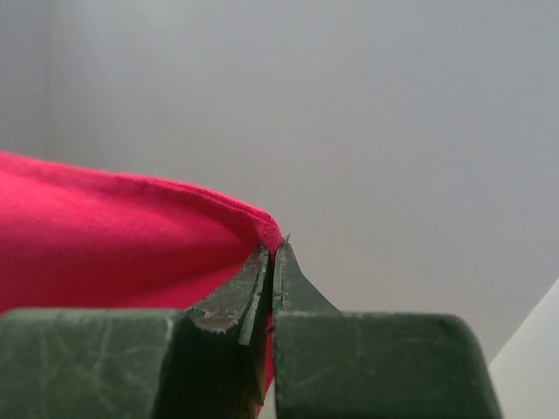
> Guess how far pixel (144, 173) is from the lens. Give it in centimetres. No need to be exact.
82 cm, roughly.
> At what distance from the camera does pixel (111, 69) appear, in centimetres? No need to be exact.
Its depth is about 78 cm.
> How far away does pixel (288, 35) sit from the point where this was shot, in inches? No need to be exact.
Maybe 24 in.
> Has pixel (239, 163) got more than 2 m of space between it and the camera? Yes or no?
No.
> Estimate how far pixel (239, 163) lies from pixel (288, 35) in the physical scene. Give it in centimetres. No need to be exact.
approx 26 cm
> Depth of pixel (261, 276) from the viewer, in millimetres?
About 104 mm from the camera.
